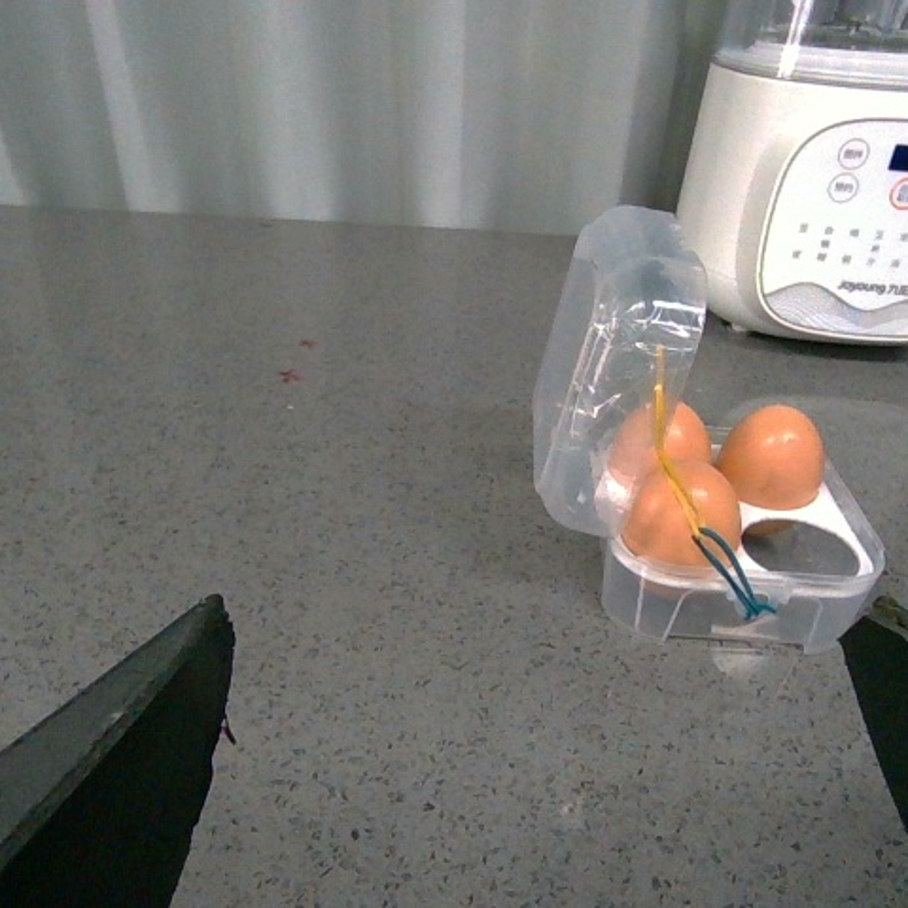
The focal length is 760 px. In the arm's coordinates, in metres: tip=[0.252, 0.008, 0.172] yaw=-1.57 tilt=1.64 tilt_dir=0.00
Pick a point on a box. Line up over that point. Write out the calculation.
Box: at (670, 604)
Going straight down, the gripper lands: below the picture
Offset right in the picture ≈ 0.064 m
Offset up in the picture ≈ 0.132 m
Picture right, in the arm's axes = (cos(yaw), sin(yaw)) = (cos(-1.57), sin(-1.57)) = (0.001, -1.000)
Picture up, in the arm's axes = (-sin(yaw), cos(yaw)) = (1.000, 0.001)
Move = offset right × picture right + offset up × picture up = 0.064 × (0.001, -1.000) + 0.132 × (1.000, 0.001) = (0.132, -0.064) m
Goal = tip + move = (0.252, 0.008) + (0.132, -0.064) = (0.384, -0.056) m
Length of the move = √(0.132² + (-0.064)²) = 0.147 m
Already lined up (within 0.02 m)? 0.147 ≥ 0.02, so no
